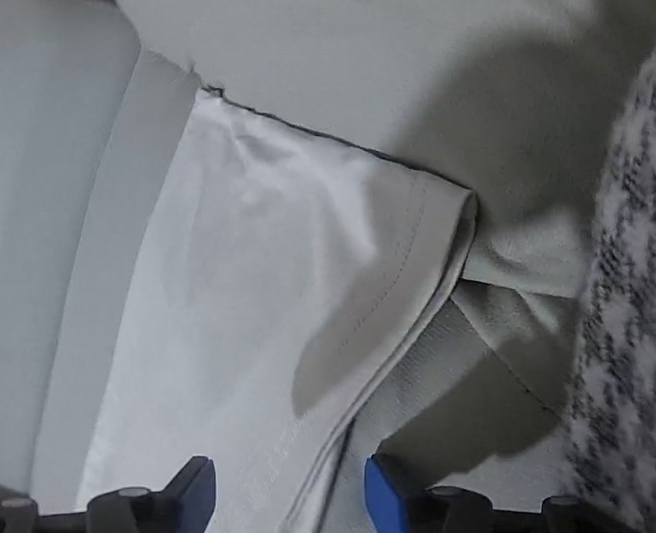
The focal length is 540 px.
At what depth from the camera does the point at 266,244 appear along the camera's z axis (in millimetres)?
245

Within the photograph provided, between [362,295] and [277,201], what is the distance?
0.08 m

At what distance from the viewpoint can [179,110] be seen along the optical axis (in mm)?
419

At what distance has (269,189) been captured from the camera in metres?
0.26

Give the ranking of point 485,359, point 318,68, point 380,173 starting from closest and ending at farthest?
point 485,359, point 380,173, point 318,68

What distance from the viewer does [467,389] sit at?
147 mm

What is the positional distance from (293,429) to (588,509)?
13.0 cm

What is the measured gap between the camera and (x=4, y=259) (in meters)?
0.63

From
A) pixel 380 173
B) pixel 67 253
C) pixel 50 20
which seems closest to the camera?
pixel 380 173

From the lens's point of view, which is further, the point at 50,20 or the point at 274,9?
the point at 50,20

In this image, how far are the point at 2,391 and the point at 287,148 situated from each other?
711mm

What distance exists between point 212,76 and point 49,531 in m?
0.34

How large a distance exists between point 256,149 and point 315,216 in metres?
0.08

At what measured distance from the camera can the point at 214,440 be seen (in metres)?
0.24

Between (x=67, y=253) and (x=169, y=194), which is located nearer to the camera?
(x=169, y=194)

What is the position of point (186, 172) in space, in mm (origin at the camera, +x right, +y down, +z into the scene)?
(-97, -66, 361)

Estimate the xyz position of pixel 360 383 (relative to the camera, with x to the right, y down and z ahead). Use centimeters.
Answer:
(1.1, 3.8, 17.4)

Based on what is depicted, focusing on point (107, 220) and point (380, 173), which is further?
point (107, 220)

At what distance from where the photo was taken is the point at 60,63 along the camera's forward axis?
1.805ft

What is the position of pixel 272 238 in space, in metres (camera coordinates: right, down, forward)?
(-0.025, -0.013, 0.242)

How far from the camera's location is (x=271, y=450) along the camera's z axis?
20.3cm

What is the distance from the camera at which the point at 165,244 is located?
0.37 metres

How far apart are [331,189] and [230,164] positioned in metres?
0.11
